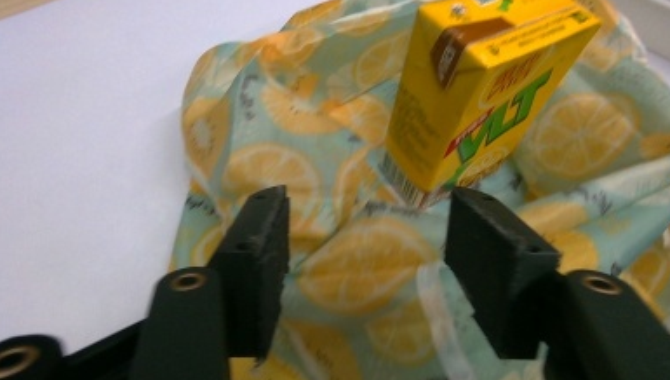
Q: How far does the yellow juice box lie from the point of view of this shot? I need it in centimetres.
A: 13.7 centimetres
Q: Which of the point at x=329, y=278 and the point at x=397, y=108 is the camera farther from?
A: The point at x=397, y=108
